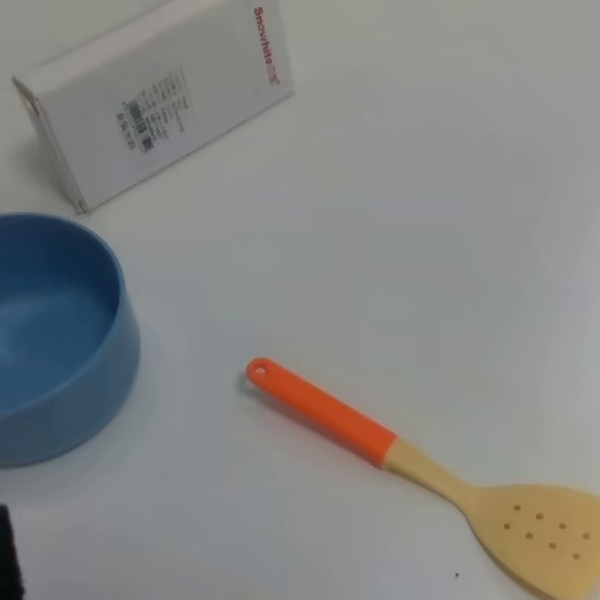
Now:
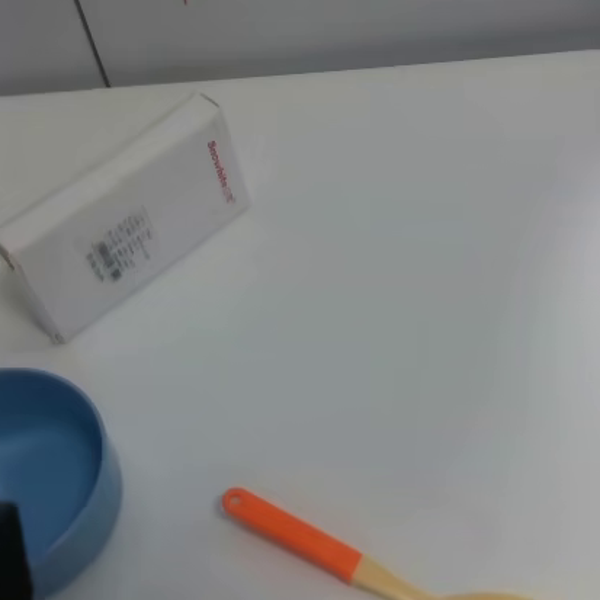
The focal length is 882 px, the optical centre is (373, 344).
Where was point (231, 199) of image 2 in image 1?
[275, 81]
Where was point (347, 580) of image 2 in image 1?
[378, 463]
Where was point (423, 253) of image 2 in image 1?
[477, 148]
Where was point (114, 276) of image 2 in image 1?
[145, 145]
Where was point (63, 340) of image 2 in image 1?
[86, 209]
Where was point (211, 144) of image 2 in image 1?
[258, 11]
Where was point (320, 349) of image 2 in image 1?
[361, 235]
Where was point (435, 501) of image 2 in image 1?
[479, 391]
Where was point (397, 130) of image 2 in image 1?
[454, 30]
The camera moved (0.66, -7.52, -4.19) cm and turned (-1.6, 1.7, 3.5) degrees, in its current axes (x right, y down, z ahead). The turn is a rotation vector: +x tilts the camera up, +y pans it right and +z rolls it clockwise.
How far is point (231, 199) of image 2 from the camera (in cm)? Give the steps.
In image 1: (275, 81)
Lens distortion: small
Corrected for the turn = (275, 81) rotated by (1.6, -1.7, -3.5) degrees = (231, 60)
Disparity in y = 60 - 199 = -139 px
Pixels from centre = 60 - 344 = -284 px
Depth = (focal length · move down - pixels from centre · move ahead) / disparity = (882 · (-7.52) - (-284) · (-4.19)) / (-139) = (-6632.64 - 1189.96) / (-139) = -7822.6 / (-139) = 56.3 cm
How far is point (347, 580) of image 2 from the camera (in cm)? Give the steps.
In image 1: (378, 463)
Lens distortion: small
Corrected for the turn = (378, 463) rotated by (1.6, -1.7, -3.5) degrees = (358, 438)
Disparity in y = 438 - 580 = -142 px
Pixels from centre = 438 - 344 = 94 px
Depth = (focal length · move down - pixels from centre · move ahead) / disparity = (882 · (-7.52) - 94 · (-4.19)) / (-142) = (-6632.64 - (-393.86)) / (-142) = -6238.78 / (-142) = 43.9 cm
